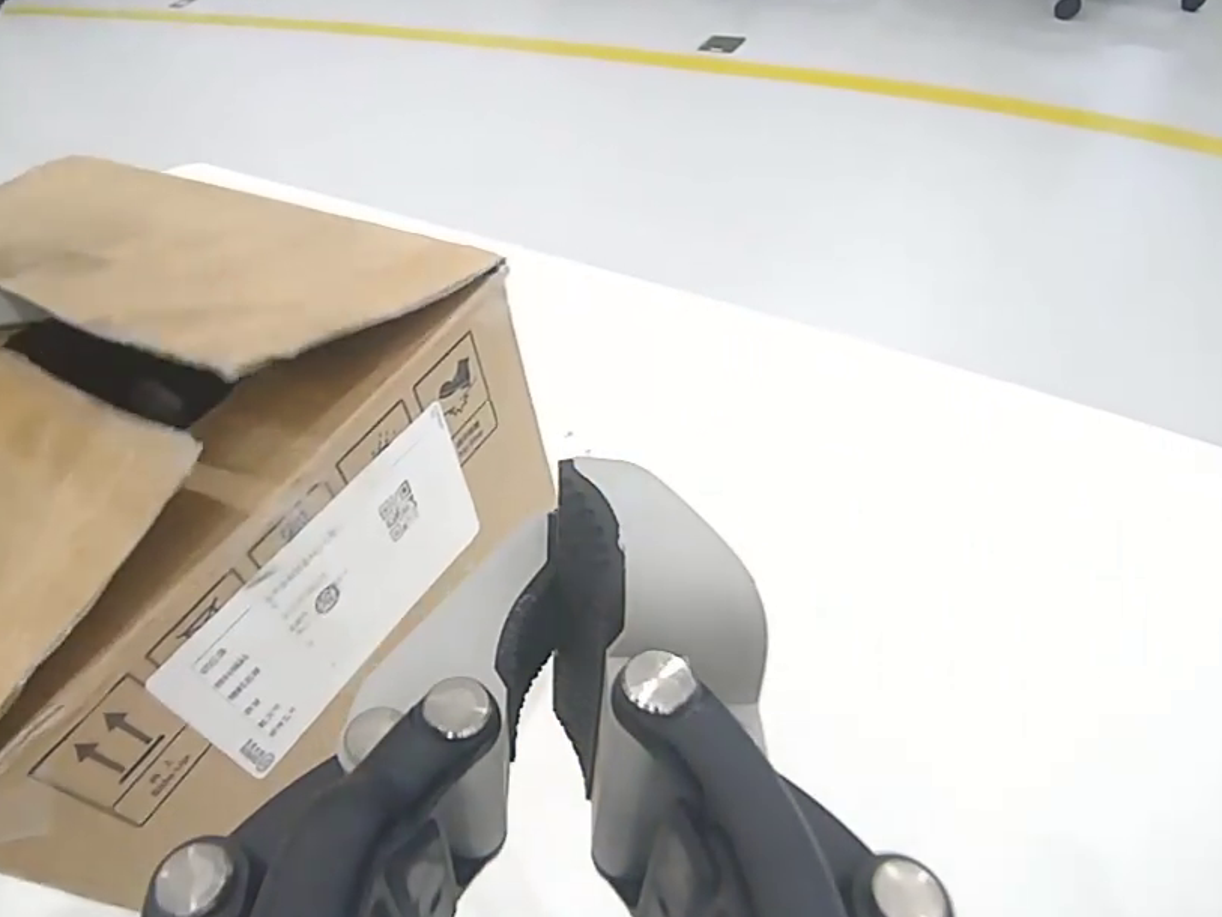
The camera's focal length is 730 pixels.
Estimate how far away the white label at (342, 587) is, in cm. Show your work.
Actual size ≈ 12.8 cm
Edges: (202, 733), (460, 464)
Apparent size = √((460 - 202)² + (733 - 464)²) = 373 px
Depth = focal length × actual size / apparent size = 730 × 12.8 / 373 = 25.1 cm
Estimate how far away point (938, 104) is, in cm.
175.1
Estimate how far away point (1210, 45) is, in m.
1.762
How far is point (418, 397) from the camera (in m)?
0.248
